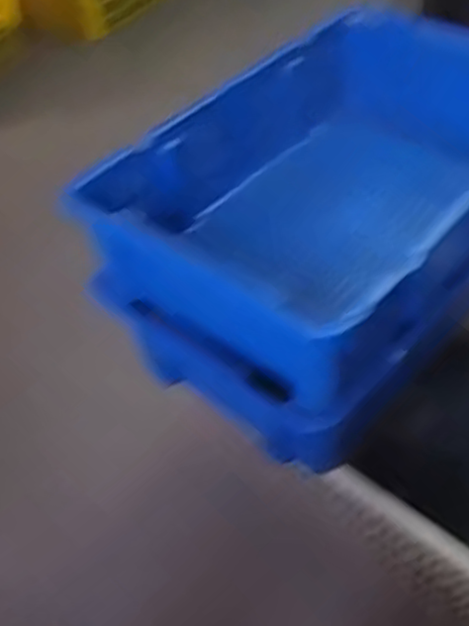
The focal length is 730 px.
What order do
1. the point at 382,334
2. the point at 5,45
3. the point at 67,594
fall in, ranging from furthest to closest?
the point at 5,45 > the point at 67,594 > the point at 382,334

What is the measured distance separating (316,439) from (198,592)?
944mm

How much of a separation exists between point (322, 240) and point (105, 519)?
2.714 ft

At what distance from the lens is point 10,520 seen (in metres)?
1.511

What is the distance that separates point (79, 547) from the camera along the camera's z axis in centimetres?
156.7

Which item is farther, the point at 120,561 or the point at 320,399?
the point at 120,561

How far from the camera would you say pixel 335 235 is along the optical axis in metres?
1.146

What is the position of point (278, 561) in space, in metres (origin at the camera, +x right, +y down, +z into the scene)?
(0.102, 0.569, 1.664)

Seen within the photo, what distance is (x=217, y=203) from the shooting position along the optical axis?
44.25 inches

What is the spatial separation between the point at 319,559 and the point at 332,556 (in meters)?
0.041

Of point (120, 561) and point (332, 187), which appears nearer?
point (332, 187)

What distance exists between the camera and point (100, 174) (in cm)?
95.0

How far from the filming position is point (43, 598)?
1.543 metres

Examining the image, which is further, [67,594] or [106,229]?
[67,594]

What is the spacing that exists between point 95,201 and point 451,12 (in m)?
0.924

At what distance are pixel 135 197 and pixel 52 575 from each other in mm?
914

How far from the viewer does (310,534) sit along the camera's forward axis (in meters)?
1.587

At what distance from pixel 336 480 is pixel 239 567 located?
76.9cm

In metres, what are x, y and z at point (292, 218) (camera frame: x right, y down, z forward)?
(0.092, -0.149, 1.143)

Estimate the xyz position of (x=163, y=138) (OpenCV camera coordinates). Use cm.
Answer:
(-9.7, -24.3, 102.2)

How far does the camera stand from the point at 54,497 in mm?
1549

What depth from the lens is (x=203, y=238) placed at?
1.091m

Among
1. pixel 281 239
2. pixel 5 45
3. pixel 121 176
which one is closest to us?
pixel 121 176
